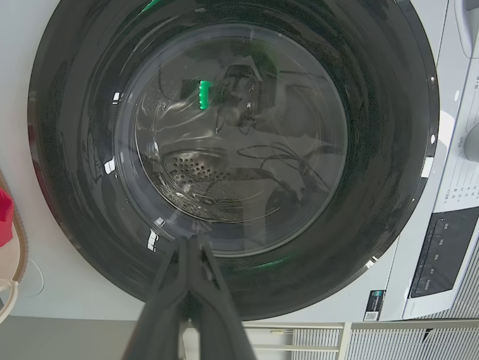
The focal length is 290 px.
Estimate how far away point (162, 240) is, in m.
0.408
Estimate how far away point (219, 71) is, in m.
0.337
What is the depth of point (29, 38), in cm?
32.5
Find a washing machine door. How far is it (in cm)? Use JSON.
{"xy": [65, 163], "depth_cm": 34.5}
